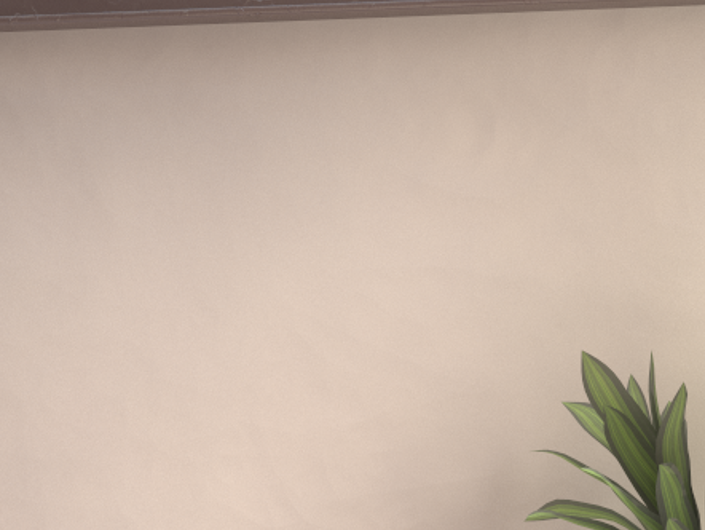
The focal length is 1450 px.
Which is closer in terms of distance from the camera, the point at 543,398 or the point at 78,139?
the point at 543,398

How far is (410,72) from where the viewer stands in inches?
112

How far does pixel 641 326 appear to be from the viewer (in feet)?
8.93

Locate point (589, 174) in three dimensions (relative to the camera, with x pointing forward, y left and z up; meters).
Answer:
(2.77, -0.44, 0.16)

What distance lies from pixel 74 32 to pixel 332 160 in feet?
1.80

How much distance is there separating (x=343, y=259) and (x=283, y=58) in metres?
0.39

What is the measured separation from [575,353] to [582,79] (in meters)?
0.50

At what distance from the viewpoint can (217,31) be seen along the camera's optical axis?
2.90 meters

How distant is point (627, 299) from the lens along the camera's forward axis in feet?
8.96

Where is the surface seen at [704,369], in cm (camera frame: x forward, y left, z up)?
(270, -66, -19)

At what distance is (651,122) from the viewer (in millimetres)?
2763

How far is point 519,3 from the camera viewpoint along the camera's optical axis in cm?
277

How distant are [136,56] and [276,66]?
27 centimetres

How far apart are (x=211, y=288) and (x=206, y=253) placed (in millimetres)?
67

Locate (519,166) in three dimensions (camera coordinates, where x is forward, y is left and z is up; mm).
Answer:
(2788, -314, 178)

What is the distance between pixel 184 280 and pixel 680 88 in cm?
100

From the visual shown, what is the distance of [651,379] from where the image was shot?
243 centimetres

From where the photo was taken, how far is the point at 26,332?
9.46 ft

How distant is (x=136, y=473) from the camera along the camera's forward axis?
9.26 feet
